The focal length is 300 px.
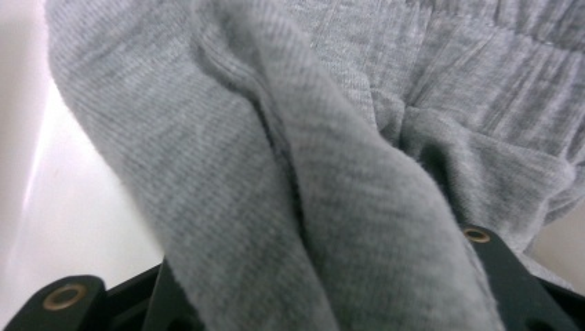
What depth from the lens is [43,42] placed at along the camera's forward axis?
112mm

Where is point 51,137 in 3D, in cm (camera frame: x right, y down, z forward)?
(-8.6, -1.0, 10.6)

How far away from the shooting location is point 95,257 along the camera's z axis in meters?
0.103

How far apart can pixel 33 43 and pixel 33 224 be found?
6.7 cm

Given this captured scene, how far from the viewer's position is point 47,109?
0.108 meters

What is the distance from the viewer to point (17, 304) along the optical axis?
0.095 m

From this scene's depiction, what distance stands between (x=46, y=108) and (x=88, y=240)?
5.1 cm

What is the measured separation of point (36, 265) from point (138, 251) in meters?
0.031

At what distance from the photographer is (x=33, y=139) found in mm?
105

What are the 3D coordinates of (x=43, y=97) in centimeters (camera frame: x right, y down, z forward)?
(-9.1, -2.5, 10.8)

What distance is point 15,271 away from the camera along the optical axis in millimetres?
97

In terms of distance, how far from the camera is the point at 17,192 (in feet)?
0.331

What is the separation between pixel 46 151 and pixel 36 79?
0.028 metres

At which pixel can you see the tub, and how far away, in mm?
(26, 171), 103 mm

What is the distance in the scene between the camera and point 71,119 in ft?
0.358
